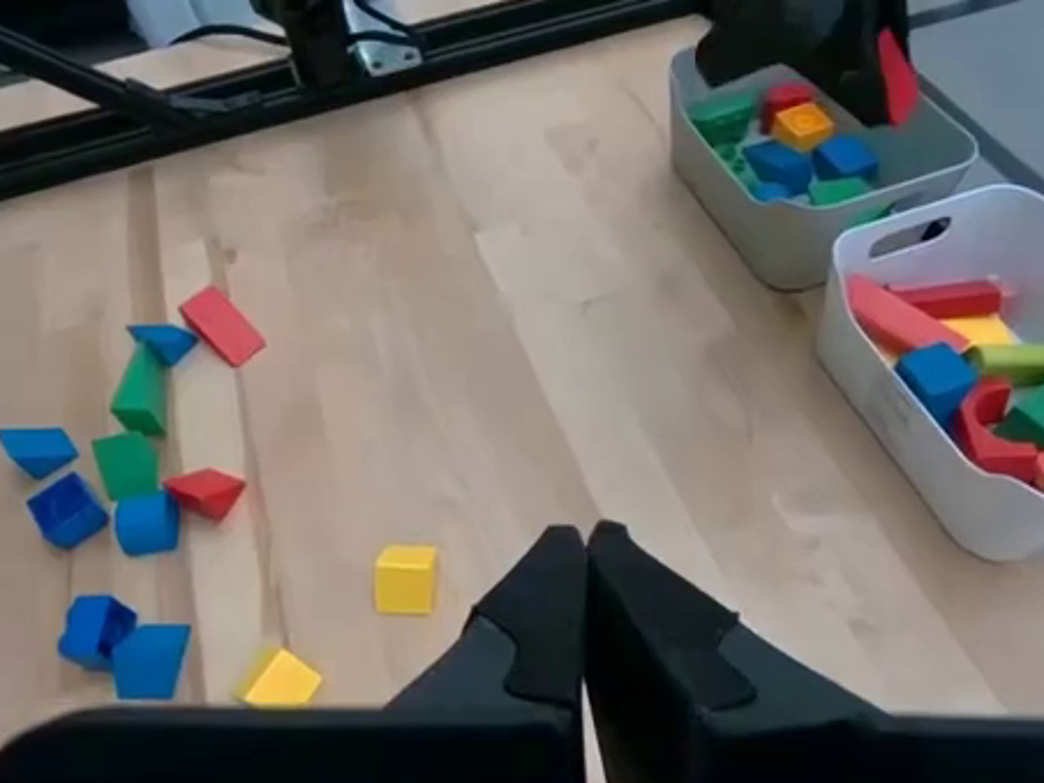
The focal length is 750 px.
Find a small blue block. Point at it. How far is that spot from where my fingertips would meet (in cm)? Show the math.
Where the fingertips would meet: pixel (588, 549), depth ~ 10.9 cm
Small blue block: pixel (65, 509), depth ~ 44.1 cm
Ahead = object depth - fingertip depth = 44.1 - 10.9 = 33.2 cm
Right of the fingertips ~ -27.7 cm
Down from the fingertips ~ 3.3 cm
Total distance = sqrt(ahead**2 + right**2 + down**2) = sqrt(33.2**2 + (-27.7)**2 + 3.3**2) = 43.4 cm
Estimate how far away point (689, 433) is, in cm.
46.5
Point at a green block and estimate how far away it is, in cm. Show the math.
Location: (128, 463)
Edge pixels: (120, 436), (135, 494)
Span in the image = sqrt((135 - 120)**2 + (494 - 436)**2) = 60 px
Actual span ~ 3.7 cm
Depth = focal length * actual span / span in the image = 750 * 3.7 / 60 = 46.2 cm
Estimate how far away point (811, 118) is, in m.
0.58
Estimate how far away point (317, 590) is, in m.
0.42
